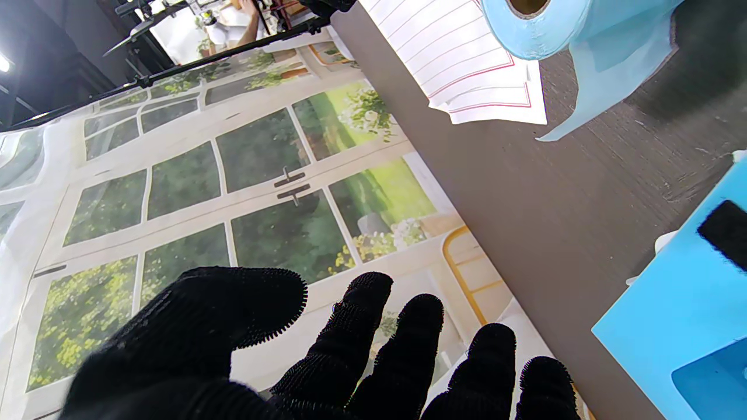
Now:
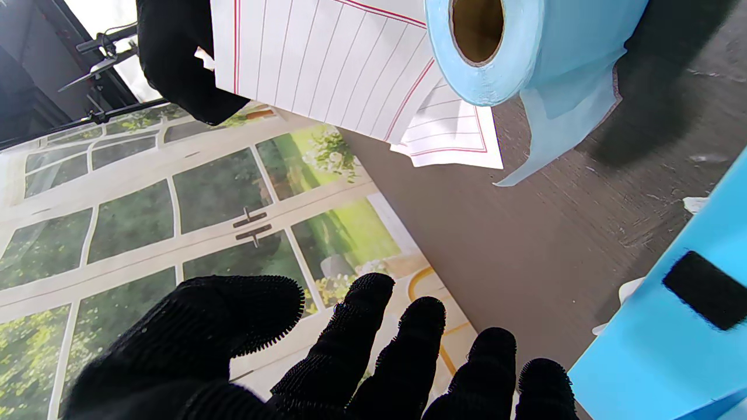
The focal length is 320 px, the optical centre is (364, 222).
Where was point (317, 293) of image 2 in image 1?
[355, 249]
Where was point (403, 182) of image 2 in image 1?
[440, 141]
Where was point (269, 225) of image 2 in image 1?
[308, 185]
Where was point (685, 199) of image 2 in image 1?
[735, 153]
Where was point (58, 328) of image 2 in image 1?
[129, 276]
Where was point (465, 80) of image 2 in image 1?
[514, 33]
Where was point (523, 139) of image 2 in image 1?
[570, 93]
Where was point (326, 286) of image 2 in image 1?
[363, 243]
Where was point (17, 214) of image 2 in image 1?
[82, 176]
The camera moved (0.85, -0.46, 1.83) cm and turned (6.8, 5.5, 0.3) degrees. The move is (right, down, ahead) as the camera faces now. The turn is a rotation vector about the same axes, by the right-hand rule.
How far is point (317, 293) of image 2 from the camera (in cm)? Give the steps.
Same point in image 1: (355, 249)
Lens distortion: small
Without the rotation = (355, 249) rotated by (-6.8, -5.5, -0.3) degrees = (324, 288)
Parallax in x = 324 - 317 = 7 px, too small to triangulate
Depth by eye ~ 54.3 cm
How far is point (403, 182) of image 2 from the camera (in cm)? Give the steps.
Same point in image 1: (440, 141)
Lens distortion: small
Without the rotation = (440, 141) rotated by (-6.8, -5.5, -0.3) degrees = (407, 181)
Parallax in x = 407 - 403 = 4 px, too small to triangulate
Depth by eye ~ 53.8 cm
